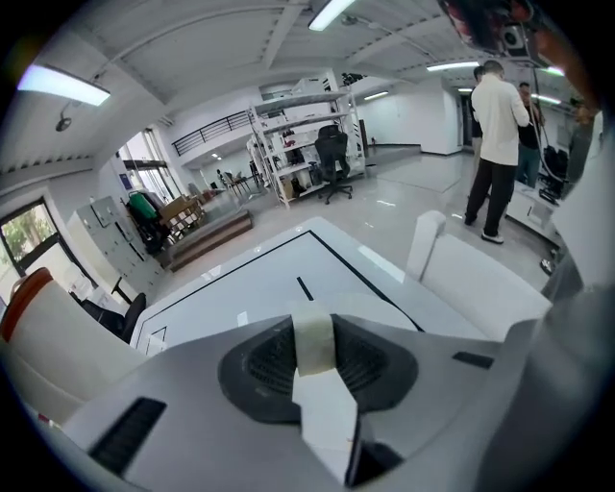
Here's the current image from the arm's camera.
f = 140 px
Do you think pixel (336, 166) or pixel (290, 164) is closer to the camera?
Pixel (336, 166).

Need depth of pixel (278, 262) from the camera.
58cm.

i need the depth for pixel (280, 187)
255cm.

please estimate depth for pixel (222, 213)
315cm.

